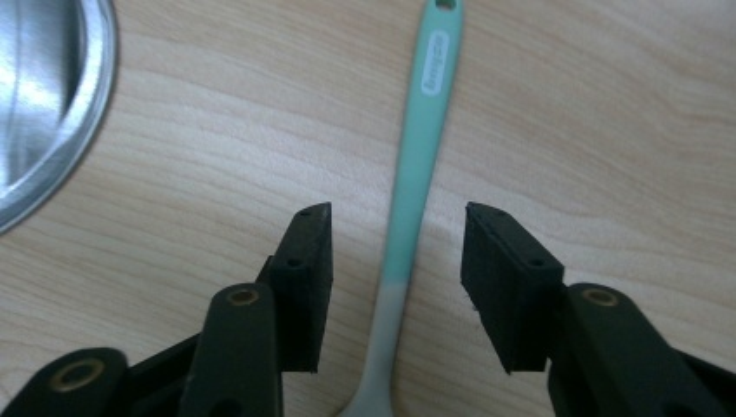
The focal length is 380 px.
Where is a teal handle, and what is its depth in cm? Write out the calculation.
Pixel: (440, 30)
Opposite edges: (403, 137), (438, 144)
Apparent size = sqrt((438 - 403)^2 + (144 - 137)^2) = 36 px
True size: about 1.3 cm
Depth = focal length * true size / apparent size = 380 * 1.3 / 36 = 13.7 cm
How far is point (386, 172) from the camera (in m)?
0.135
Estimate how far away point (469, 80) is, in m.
0.139
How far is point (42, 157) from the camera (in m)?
0.135
